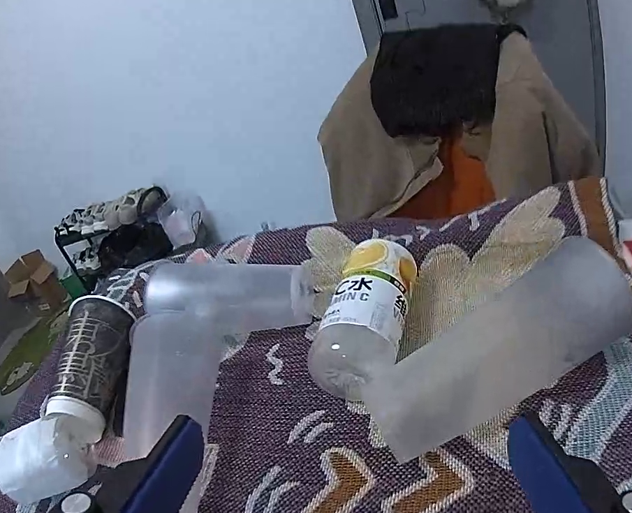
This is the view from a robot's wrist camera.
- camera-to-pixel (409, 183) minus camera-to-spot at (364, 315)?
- 0.618 meters
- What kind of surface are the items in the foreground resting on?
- They are resting on a patterned woven fabric, mostly purple with beige and brown designs.
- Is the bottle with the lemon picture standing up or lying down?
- It is lying down on the fabric.
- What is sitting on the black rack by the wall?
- Several pairs of shoes
